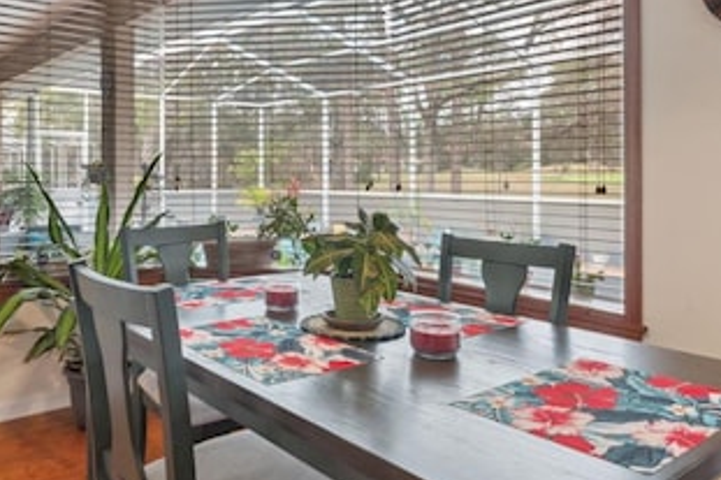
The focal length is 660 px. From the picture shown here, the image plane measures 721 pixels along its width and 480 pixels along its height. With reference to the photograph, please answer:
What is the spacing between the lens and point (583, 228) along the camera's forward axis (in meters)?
2.65

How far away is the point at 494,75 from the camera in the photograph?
2.83 meters

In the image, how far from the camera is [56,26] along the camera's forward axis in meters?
2.86

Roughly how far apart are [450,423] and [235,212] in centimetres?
235

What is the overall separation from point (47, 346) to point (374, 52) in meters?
2.03

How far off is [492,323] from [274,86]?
187cm

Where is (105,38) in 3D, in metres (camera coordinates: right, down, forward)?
(-1.26, -0.99, 3.02)

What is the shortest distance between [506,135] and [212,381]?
1835 mm

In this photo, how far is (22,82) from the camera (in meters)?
2.75

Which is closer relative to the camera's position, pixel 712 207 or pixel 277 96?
pixel 712 207

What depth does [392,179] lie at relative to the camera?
10.6 ft

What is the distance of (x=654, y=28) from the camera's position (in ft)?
7.69

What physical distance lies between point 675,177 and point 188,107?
84.1 inches

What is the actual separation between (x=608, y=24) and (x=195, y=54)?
6.14 ft

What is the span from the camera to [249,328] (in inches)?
68.0

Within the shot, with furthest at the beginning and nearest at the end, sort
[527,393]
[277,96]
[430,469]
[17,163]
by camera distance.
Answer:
[277,96], [17,163], [527,393], [430,469]

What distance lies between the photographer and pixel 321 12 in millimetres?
3234

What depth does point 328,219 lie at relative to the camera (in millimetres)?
3367

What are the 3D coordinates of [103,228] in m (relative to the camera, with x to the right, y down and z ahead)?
(-1.09, -0.05, 2.65)

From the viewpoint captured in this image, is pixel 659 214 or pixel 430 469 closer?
pixel 430 469

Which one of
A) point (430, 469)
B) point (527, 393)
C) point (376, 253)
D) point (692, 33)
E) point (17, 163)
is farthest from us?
point (17, 163)

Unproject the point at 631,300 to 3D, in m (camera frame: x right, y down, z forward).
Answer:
(0.90, 0.19, 2.48)

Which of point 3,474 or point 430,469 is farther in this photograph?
point 3,474
